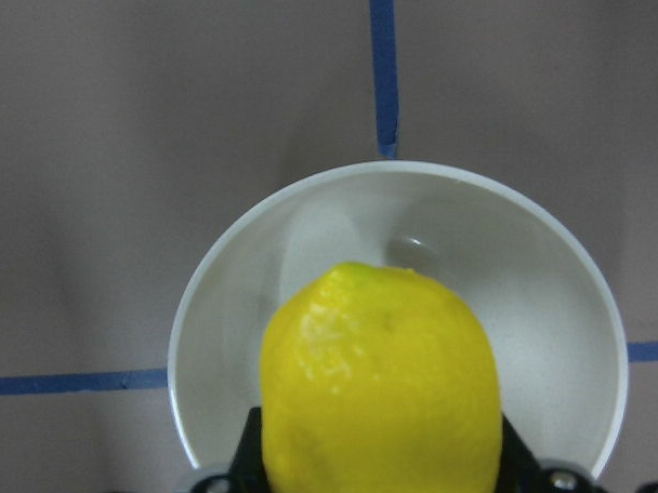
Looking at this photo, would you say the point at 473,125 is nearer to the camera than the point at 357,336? No
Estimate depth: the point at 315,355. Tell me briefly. 14.3 cm.
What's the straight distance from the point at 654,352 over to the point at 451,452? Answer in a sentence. It comes to 14.7 cm.
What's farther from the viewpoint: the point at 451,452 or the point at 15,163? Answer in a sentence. The point at 15,163 is the more distant one.
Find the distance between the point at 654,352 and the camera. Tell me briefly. 22.7 cm from the camera.
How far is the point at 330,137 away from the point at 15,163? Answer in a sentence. They're about 14.7 cm apart.
